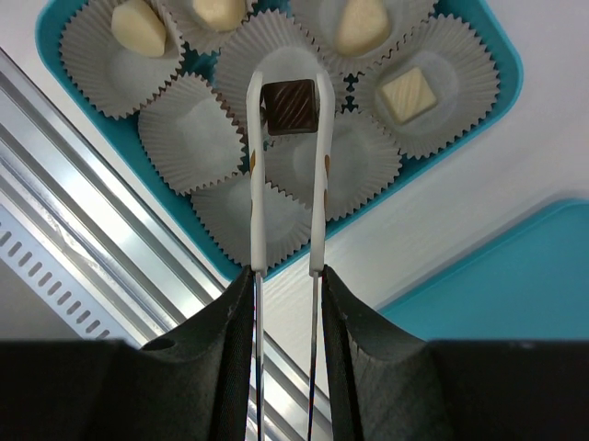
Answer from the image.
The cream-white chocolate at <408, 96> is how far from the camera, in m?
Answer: 0.203 m.
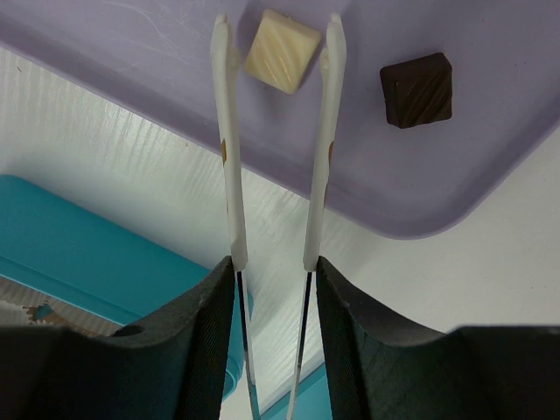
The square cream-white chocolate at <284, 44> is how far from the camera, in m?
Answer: 0.138 m.
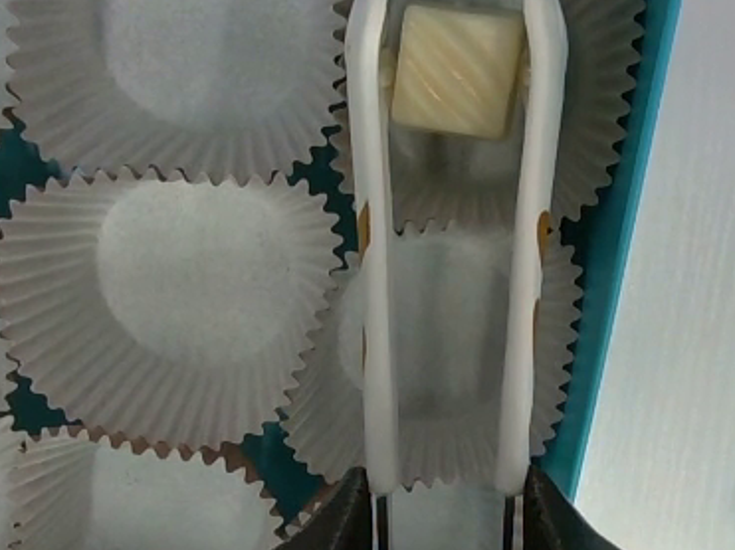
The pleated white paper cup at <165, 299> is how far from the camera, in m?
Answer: 0.172 m.
